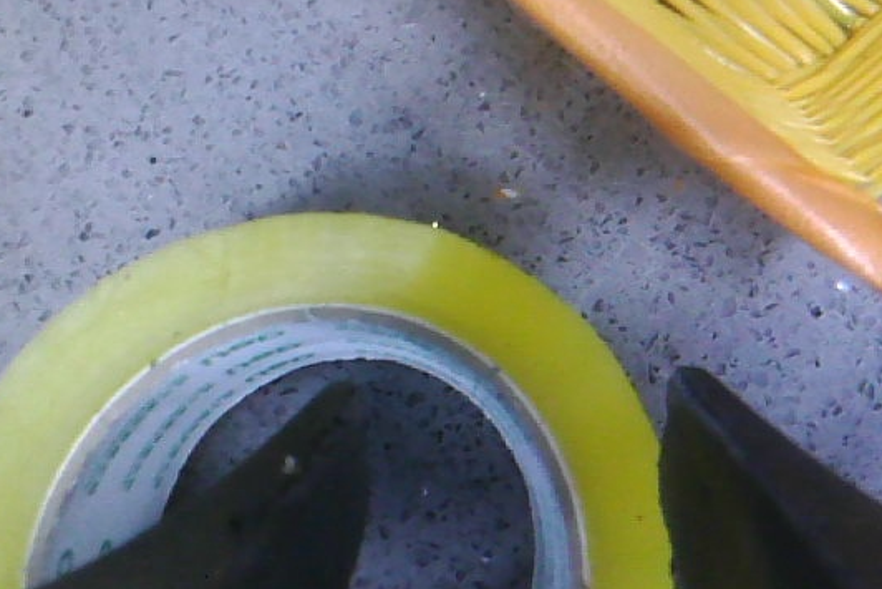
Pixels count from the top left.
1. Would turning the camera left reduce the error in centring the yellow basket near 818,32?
No
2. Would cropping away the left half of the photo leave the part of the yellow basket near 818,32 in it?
Yes
